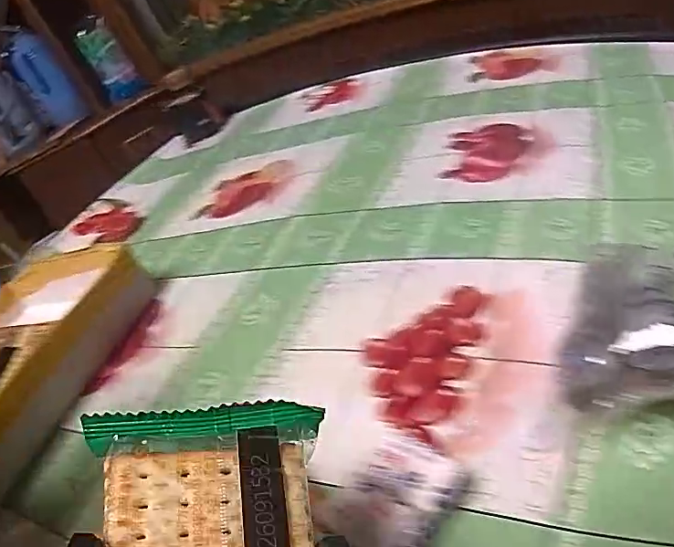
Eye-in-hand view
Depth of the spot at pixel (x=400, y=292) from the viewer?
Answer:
27.8 centimeters
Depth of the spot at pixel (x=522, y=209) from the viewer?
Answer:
30.3 centimeters
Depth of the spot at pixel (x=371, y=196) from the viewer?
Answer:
37.3 centimeters
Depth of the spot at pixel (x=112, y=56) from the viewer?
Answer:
146.4 centimeters
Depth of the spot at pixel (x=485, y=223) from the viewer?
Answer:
30.1 centimeters
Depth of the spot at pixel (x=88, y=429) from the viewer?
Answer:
12.4 centimeters
